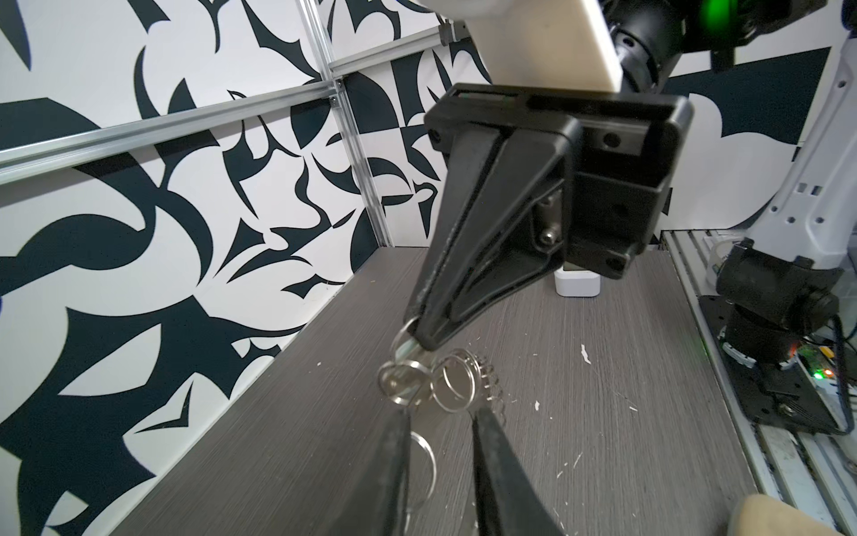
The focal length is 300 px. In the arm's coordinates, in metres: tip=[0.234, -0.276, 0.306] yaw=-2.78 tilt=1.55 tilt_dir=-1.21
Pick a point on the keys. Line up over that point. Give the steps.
Keys: at (401, 378)
Going straight down, the gripper lands: below the picture
Offset right in the picture ≈ -0.013 m
Offset up in the picture ≈ 0.020 m
Picture right, in the arm's axes = (cos(yaw), sin(yaw)) = (cos(-2.78), sin(-2.78)) = (-0.935, -0.354)
Picture up, in the arm's axes = (-sin(yaw), cos(yaw)) = (0.354, -0.935)
Move = offset right × picture right + offset up × picture up = -0.013 × (-0.935, -0.354) + 0.020 × (0.354, -0.935) = (0.019, -0.014) m
New position = tip + move = (0.234, -0.276) + (0.019, -0.014) = (0.253, -0.290) m
Distance to move = √(0.019² + (-0.014)²) = 0.024 m
Lined up already (within 0.02 m)? 0.024 ≥ 0.02, so no
